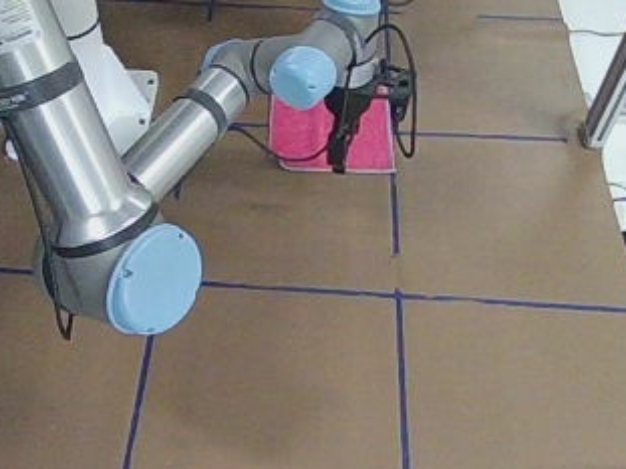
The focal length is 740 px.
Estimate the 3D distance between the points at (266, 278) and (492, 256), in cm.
39.2
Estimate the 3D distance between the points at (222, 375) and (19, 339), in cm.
33.4
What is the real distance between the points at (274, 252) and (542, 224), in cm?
48.5
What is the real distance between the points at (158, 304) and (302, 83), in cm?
36.4
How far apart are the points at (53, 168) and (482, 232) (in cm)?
85.7
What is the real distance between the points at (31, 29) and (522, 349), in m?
0.876
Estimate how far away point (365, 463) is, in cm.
106.7
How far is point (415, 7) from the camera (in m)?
1.701
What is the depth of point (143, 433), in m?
1.095
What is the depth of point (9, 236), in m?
1.309
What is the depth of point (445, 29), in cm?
167.9
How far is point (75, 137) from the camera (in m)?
0.690
